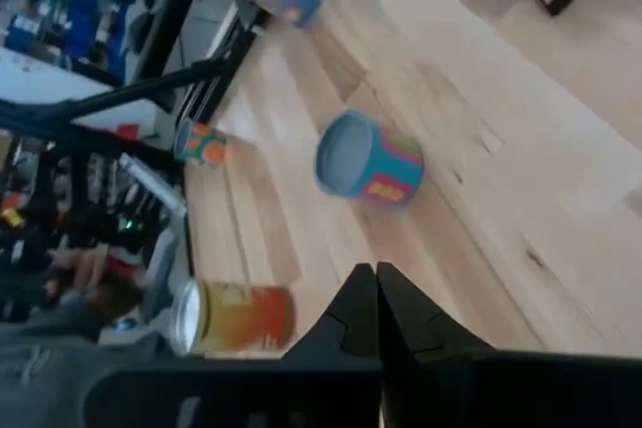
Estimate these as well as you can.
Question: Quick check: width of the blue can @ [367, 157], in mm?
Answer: Maybe 55 millimeters.

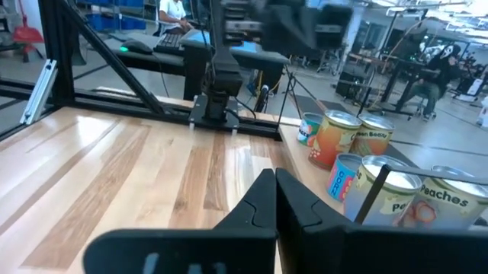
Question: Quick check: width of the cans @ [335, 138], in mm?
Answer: Maybe 60 millimeters.

